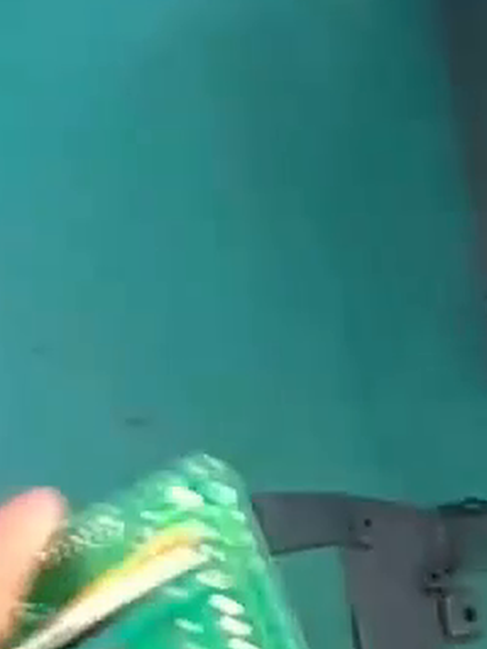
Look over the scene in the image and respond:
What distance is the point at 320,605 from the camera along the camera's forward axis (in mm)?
300

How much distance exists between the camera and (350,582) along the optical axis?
0.989ft

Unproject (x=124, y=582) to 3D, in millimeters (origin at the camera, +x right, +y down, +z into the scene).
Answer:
(-23, 49, 234)

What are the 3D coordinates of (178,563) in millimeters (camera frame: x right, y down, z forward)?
(-13, 45, 234)

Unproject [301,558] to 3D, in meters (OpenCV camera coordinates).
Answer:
(0.014, 0.057, 0.304)

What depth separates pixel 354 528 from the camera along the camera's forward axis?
30.4cm

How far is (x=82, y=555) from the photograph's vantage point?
0.241 m

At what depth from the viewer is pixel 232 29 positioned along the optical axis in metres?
0.351

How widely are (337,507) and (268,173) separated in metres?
0.100

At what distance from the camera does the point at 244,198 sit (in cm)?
34.5

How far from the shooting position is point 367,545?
304 mm

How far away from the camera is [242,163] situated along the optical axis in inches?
13.58

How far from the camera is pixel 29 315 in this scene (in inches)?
12.98
